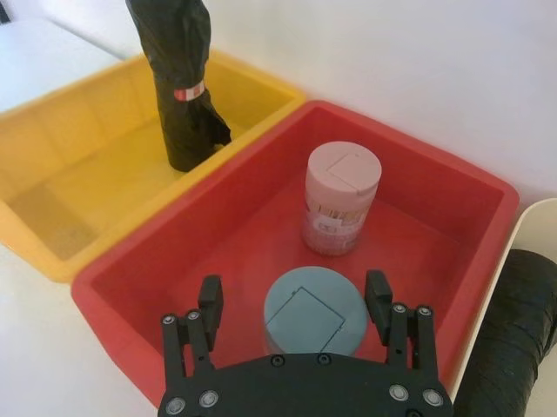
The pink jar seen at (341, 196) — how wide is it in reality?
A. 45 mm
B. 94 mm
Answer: A
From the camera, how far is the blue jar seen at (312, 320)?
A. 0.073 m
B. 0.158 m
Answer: B
